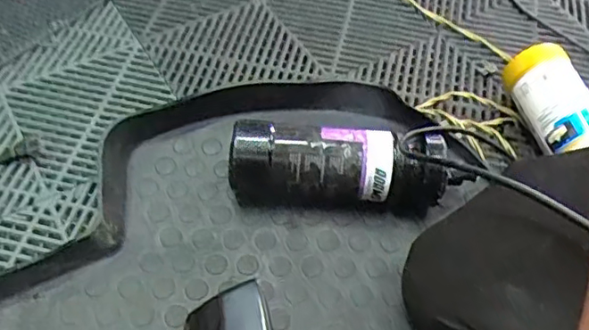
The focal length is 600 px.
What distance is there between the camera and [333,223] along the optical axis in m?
0.663

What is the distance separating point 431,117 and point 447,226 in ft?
0.797

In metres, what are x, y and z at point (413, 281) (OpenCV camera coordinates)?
(0.112, 0.109, 0.559)

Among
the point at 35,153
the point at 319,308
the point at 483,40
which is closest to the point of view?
the point at 319,308

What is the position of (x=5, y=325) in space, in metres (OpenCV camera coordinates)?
(-0.287, 0.160, 0.592)

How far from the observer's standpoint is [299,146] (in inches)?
25.02

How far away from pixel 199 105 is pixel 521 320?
0.419m

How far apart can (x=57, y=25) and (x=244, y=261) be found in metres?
0.470

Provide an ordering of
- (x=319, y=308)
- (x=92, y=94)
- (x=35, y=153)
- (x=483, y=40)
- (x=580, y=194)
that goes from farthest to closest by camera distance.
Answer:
(x=483, y=40)
(x=92, y=94)
(x=35, y=153)
(x=319, y=308)
(x=580, y=194)

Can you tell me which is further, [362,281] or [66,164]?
[66,164]

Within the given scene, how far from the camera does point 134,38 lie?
84.8 cm

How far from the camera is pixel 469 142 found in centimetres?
72.3

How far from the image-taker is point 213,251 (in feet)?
2.130

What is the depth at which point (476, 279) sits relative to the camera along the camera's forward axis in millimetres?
509

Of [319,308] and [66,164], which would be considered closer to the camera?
[319,308]

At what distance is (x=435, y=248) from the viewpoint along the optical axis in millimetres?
549

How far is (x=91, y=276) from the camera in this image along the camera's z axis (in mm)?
623

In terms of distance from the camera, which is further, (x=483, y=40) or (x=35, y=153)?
(x=483, y=40)

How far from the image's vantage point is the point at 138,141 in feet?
2.301

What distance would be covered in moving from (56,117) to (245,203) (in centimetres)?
28.0

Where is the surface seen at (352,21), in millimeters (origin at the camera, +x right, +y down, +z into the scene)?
(84, -207, 860)

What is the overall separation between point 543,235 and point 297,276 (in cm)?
25.8

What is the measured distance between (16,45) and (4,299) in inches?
15.53
